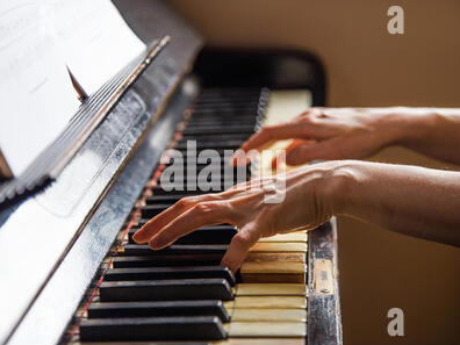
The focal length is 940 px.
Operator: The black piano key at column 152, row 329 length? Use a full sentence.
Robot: The length of the black piano key at column 152, row 329 is about 9.3 centimetres.
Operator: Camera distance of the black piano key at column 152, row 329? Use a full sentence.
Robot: From the viewpoint of this photo, the black piano key at column 152, row 329 is 61.1 centimetres away.
